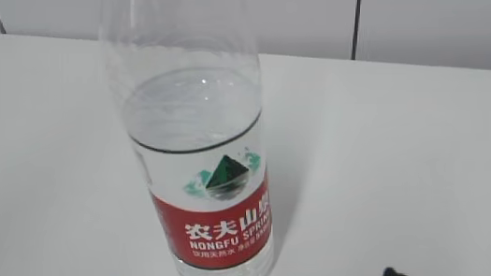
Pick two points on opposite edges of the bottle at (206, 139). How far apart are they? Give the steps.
Physical span ≈ 5.4 cm
Edges: (135, 153), (260, 130)
Span in the image = √((260 - 135)² + (153 - 130)²) = 127 px
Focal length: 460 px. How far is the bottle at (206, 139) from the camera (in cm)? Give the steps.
Distance = focal length · physical span / span in the image = 460 · 5.4 / 127 = 19.6 cm
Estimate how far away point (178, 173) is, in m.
0.188
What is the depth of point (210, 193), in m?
0.201
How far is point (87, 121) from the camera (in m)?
0.418
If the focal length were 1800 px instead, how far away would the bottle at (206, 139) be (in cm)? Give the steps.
Distance = focal length · physical span / span in the image = 1800 · 5.4 / 127 = 76.5 cm
